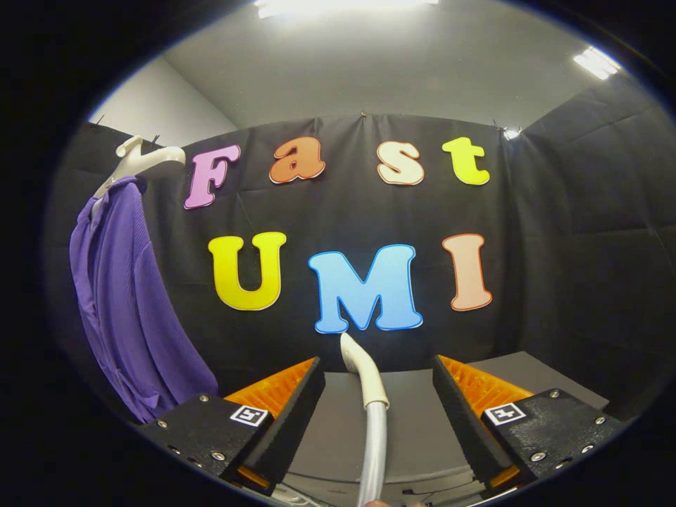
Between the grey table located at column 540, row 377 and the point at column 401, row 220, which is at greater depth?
That's the point at column 401, row 220.
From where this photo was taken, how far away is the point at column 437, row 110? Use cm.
214.8cm.
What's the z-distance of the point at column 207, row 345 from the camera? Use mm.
The depth is 717mm.
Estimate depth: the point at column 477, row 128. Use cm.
It's 75.2cm away.
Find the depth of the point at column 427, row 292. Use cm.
Close to 70.5cm.
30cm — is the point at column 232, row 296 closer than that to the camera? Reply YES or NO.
NO
